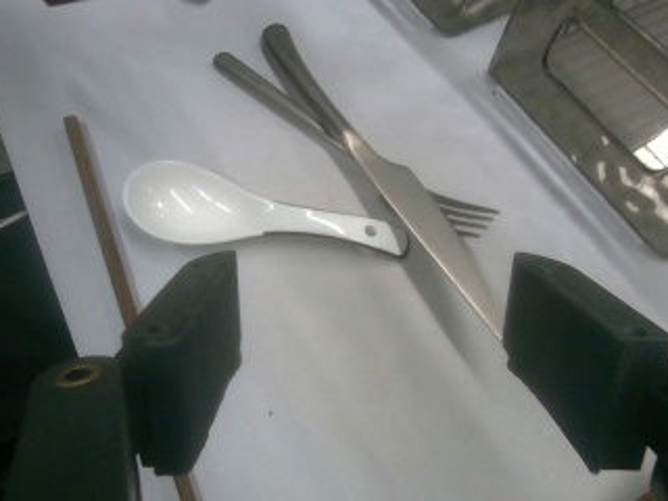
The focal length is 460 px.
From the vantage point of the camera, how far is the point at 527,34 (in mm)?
239

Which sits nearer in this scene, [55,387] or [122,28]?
[55,387]

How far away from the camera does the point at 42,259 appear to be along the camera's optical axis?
21.7cm

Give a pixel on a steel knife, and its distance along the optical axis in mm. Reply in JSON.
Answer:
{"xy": [401, 199], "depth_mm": 218}

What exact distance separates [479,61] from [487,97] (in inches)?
1.15

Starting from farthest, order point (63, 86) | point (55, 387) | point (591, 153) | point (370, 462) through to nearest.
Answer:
point (63, 86) > point (591, 153) > point (370, 462) > point (55, 387)

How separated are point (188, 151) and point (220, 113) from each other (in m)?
0.030

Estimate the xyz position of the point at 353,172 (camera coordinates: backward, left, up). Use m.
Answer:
(-0.244, -0.011, 0.042)

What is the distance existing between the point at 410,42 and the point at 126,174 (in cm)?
19.0

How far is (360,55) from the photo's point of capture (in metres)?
0.282

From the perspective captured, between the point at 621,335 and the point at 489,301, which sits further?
the point at 489,301

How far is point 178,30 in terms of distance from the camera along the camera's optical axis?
28.5cm

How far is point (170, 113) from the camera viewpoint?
0.256m

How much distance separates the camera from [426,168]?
0.810ft

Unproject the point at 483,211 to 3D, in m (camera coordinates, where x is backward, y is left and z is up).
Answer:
(-0.236, -0.077, 0.020)

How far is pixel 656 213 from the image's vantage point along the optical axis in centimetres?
21.6

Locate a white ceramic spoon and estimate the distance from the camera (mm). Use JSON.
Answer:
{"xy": [203, 203], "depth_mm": 217}

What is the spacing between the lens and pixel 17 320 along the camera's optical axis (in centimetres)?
24.9

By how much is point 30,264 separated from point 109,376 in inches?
9.90

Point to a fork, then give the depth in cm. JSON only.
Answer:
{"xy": [462, 213], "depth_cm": 23.5}
